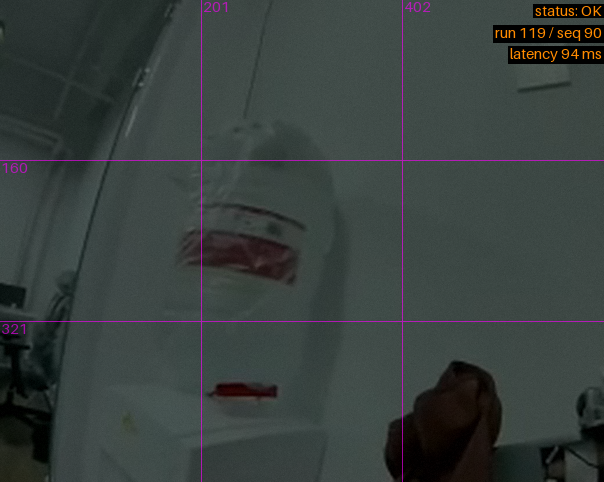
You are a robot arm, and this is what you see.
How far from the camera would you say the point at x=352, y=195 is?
About 68.7 centimetres
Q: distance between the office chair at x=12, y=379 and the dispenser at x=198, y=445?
About 235.7 centimetres
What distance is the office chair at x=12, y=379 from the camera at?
About 178.3 centimetres
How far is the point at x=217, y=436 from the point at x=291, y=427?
About 14.4 centimetres
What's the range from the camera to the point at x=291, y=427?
About 48.1 centimetres
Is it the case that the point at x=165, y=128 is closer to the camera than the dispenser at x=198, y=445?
No
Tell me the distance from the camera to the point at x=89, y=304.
About 89.6 centimetres
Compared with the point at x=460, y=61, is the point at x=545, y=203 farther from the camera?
No
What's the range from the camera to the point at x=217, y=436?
About 37.8 centimetres
